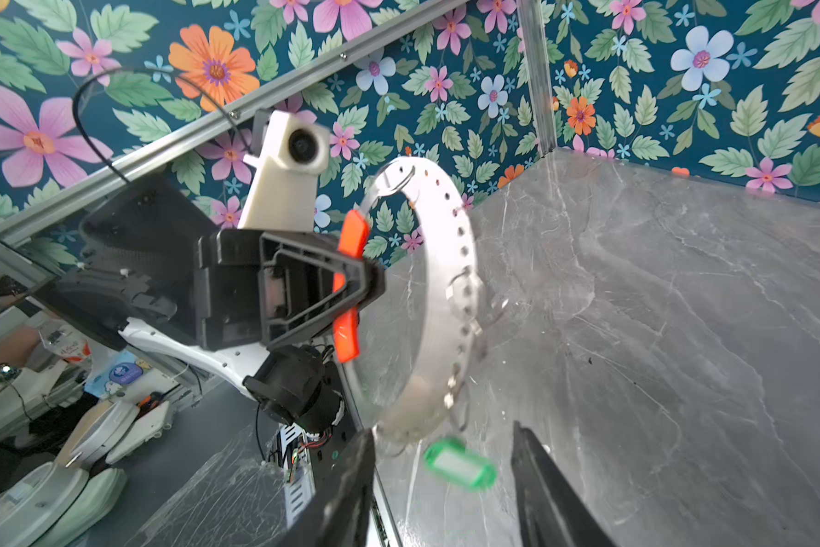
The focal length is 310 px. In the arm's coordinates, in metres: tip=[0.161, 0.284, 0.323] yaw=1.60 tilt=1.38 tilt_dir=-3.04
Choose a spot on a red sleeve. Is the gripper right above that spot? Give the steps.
Red sleeve: pixel (350, 239)
Spot straight below the gripper: below the image
Gap right in the image ≈ -0.043 m
Gap up in the image ≈ 0.099 m
Image right, in the arm's axes = (cos(yaw), sin(yaw)) = (cos(1.60), sin(1.60)) = (-0.029, 1.000)
Image up, in the arm's axes = (-sin(yaw), cos(yaw)) = (-1.000, -0.029)
Move = gap right × image right + gap up × image up = -0.043 × (-0.029, 1.000) + 0.099 × (-1.000, -0.029) = (-0.098, -0.046) m
Target = tip + move = (0.161, 0.284) + (-0.098, -0.046) = (0.063, 0.238) m
Length of the move = √((-0.098)² + (-0.046)²) = 0.108 m
Lined up (within 0.02 m)? 0.108 ≥ 0.02, so no
